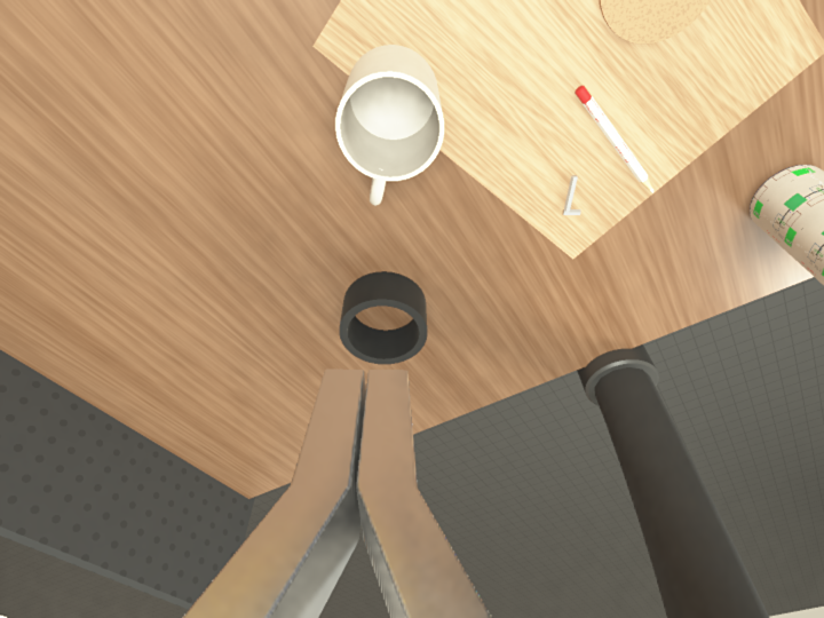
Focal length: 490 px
How far forward, along the gripper's axis, is the pencil from the tips of the jaws? Tell me briefly.
Answer:
Estimated 34.9 centimetres.
How much farther forward along the tool axis is the point at x=430, y=132 than the fingertips? Tell me briefly.
Answer:
Approx. 31.6 centimetres.
Left or right of the gripper: the pencil? Tell me briefly.
Answer:
I'm going with right.
